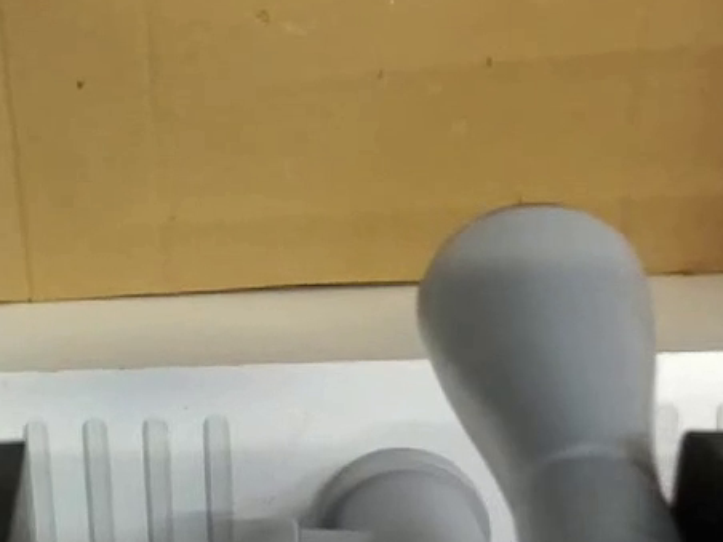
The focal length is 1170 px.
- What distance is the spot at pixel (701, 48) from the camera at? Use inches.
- Approximately 17.3 in.
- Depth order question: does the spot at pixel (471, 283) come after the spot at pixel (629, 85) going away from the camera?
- No.
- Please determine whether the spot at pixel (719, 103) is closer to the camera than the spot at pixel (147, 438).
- No.
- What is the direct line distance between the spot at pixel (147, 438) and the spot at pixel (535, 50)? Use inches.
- 7.7 in
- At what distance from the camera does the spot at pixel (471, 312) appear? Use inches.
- Somewhere near 7.7 in.
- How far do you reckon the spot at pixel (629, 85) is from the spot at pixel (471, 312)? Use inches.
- It's about 10.5 in.
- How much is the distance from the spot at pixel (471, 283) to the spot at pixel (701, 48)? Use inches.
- Roughly 10.7 in in a straight line.
